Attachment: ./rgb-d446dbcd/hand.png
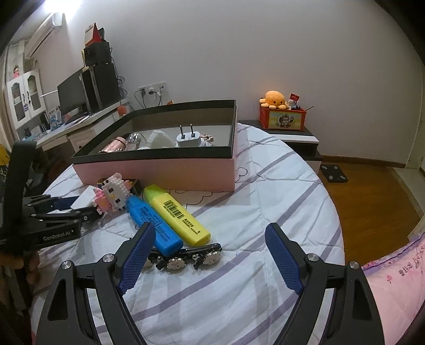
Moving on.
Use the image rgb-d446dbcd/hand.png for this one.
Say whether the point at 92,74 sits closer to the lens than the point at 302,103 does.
Yes.

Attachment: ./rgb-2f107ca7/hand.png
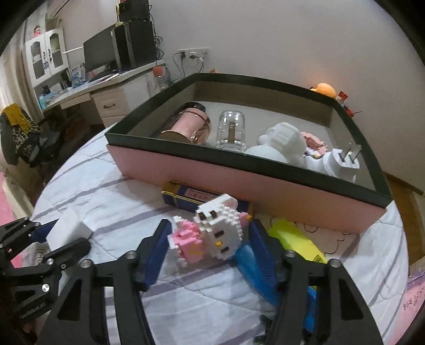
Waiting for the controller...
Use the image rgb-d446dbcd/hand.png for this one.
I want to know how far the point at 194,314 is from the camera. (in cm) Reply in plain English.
It's roughly 9.1 centimeters from the lens.

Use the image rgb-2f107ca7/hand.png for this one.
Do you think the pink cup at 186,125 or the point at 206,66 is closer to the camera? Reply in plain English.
The pink cup at 186,125 is closer.

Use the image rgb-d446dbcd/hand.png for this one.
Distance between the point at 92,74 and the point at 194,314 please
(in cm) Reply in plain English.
approx 135.4 centimeters

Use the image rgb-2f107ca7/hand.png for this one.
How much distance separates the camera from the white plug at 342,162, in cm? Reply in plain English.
It's roughly 9.6 centimeters from the lens.

